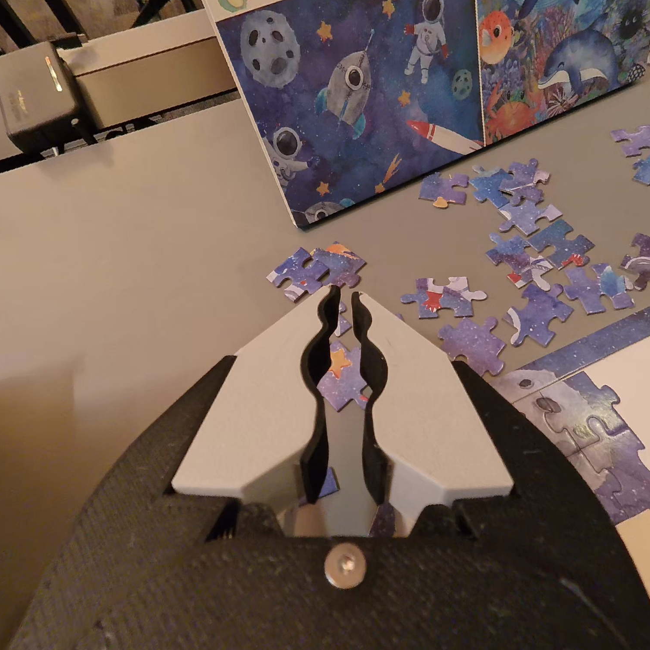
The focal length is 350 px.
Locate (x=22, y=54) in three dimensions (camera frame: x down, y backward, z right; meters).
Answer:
(-0.249, -0.350, -0.276)

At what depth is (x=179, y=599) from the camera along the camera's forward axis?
4.8 centimetres

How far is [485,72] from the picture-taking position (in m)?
0.225

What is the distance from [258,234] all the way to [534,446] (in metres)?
0.217

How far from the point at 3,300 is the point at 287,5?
25.2 cm

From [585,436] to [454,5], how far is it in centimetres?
25.2

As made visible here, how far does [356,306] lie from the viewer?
127 millimetres

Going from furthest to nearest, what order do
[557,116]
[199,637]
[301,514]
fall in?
1. [557,116]
2. [301,514]
3. [199,637]

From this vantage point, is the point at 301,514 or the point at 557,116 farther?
the point at 557,116

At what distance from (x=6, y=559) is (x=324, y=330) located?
198mm

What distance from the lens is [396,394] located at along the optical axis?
3.27 inches

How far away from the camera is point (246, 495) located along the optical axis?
64 millimetres

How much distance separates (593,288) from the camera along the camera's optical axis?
192mm

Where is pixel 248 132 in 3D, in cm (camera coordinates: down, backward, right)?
(-15.9, -29.7, -6.0)

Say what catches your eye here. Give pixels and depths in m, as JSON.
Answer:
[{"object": "orange star", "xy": [340, 362], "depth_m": 0.196}, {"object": "puzzle box", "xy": [363, 92], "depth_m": 0.210}]

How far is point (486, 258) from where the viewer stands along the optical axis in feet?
0.700

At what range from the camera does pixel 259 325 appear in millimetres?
215

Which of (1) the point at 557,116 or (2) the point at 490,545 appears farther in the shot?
(1) the point at 557,116
